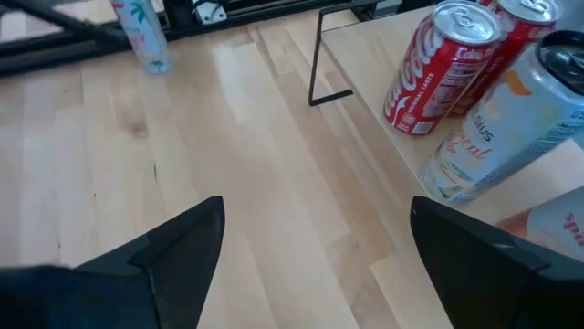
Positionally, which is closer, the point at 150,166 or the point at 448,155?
the point at 448,155

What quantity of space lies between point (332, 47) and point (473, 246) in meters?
0.364

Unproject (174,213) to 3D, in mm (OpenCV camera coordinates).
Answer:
(-166, 69, 424)

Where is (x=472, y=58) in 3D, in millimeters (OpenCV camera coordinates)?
(141, -84, 229)

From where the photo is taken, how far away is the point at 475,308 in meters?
0.076

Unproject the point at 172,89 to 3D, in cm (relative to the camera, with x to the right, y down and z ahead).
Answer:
(-21.5, -13.8, 53.7)

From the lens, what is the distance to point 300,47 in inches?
23.79

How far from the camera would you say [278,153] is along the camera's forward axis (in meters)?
0.479

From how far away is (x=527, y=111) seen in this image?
17.8cm

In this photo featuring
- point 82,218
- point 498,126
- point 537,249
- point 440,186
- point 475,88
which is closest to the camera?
point 537,249

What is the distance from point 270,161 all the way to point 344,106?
0.173 m

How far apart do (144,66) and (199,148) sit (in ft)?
0.666

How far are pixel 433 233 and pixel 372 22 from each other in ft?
1.321

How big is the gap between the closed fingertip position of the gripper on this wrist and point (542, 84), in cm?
15.7

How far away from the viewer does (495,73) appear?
278 mm

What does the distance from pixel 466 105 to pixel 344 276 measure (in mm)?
254

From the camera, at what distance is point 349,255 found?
0.405 meters

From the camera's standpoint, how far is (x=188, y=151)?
47.5 centimetres

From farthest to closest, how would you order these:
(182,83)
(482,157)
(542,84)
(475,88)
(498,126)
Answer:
1. (182,83)
2. (475,88)
3. (482,157)
4. (498,126)
5. (542,84)

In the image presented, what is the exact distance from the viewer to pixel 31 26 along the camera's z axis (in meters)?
0.593

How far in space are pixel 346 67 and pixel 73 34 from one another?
0.530m

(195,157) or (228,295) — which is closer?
(228,295)

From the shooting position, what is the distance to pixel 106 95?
525 millimetres

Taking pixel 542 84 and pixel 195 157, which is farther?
pixel 195 157

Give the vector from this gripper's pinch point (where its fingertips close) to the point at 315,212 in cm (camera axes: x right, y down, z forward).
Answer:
(2.5, 5.0, 32.4)

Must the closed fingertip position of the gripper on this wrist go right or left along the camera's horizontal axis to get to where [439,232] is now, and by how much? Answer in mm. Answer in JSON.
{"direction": "right", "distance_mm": 35}

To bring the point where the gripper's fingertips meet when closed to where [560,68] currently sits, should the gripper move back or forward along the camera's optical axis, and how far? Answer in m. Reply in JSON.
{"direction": "forward", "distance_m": 0.056}
